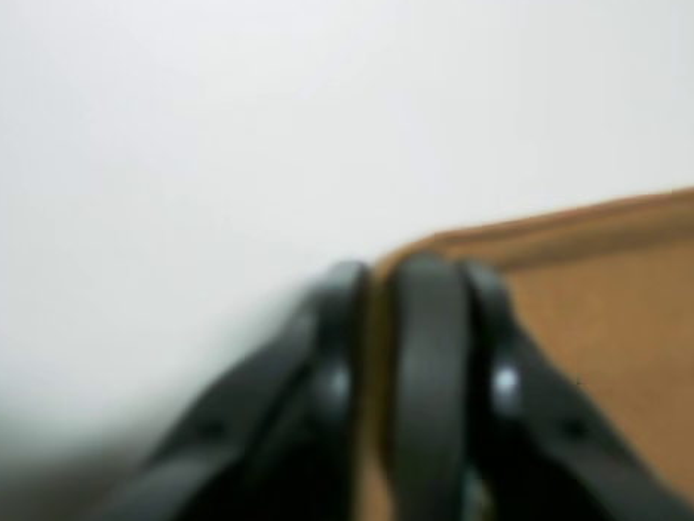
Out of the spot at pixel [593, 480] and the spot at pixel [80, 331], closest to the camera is the spot at pixel [593, 480].
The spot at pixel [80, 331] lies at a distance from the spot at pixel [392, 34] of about 6.1 cm.
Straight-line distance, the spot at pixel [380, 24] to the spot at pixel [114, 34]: 3.6 cm.
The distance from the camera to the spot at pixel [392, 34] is 12.0 cm.
